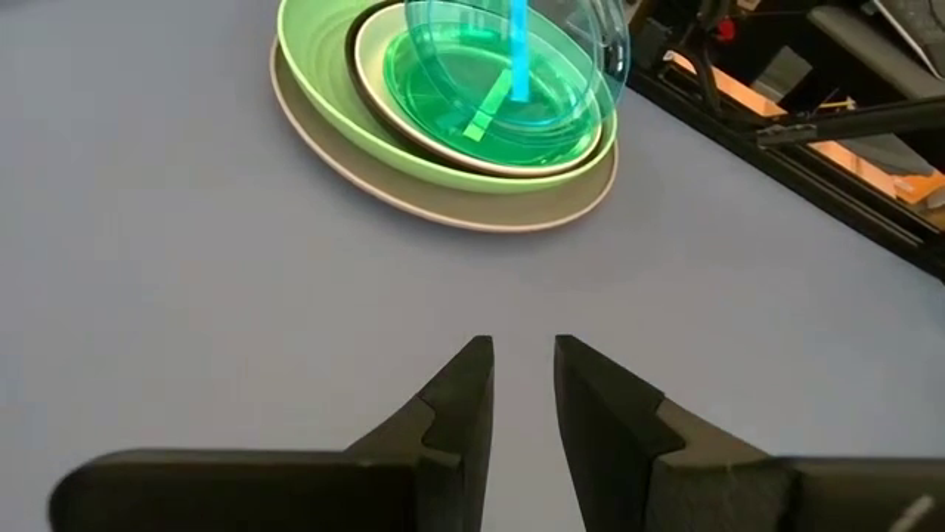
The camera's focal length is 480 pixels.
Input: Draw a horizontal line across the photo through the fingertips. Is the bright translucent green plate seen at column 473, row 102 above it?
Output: Yes
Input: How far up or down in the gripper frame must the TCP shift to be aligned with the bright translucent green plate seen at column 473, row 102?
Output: 0.053 m up
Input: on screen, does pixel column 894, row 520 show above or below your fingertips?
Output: Below
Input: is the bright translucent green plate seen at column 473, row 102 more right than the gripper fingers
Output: No
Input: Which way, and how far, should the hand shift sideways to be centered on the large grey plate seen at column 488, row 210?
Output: 0.004 m left
